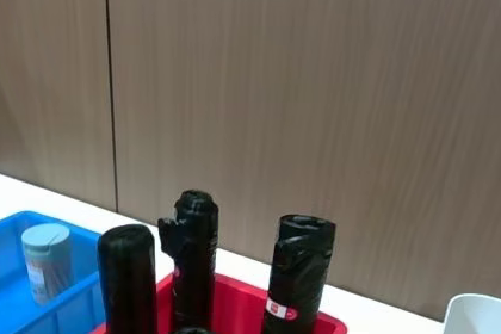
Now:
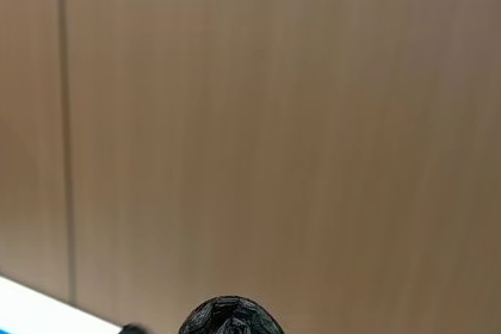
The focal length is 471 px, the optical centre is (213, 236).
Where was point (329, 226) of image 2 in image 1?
[380, 104]
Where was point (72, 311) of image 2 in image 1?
[117, 216]
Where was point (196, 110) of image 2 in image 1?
out of view
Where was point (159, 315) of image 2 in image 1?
hidden
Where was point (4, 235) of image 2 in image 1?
[46, 146]
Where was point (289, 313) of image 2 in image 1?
[335, 199]
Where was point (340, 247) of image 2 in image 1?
[390, 125]
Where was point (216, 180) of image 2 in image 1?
[263, 66]
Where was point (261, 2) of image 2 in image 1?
out of view
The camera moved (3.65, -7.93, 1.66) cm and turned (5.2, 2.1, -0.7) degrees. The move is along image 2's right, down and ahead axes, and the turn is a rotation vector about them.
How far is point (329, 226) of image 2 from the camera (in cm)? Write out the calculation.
Match in image 1: (380, 104)
Lens distortion: small
With the camera's turn undone = (380, 104) rotated by (-5.2, -2.1, 0.7) degrees = (359, 152)
Parallax in y = 152 - 226 = -74 px
Pixels from centre = 152 - 236 = -84 px
Depth = (focal length × move down - pixels from centre × move ahead) / parallax = (471 × (-7.93) - (-84) × 1.66) / (-74) = (-3735.03 - (-139.44)) / (-74) = -3595.59 / (-74) = 48.6 cm
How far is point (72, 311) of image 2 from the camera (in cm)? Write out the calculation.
Match in image 1: (117, 216)
Lens distortion: small
With the camera's turn undone = (117, 216) rotated by (-5.2, -2.1, 0.7) degrees = (99, 258)
Parallax in y = 258 - 311 = -53 px
Pixels from centre = 258 - 236 = 22 px
Depth = (focal length × move down - pixels from centre × move ahead) / parallax = (471 × (-7.93) - 22 × 1.66) / (-53) = (-3735.03 - 36.52) / (-53) = -3771.55 / (-53) = 71.2 cm
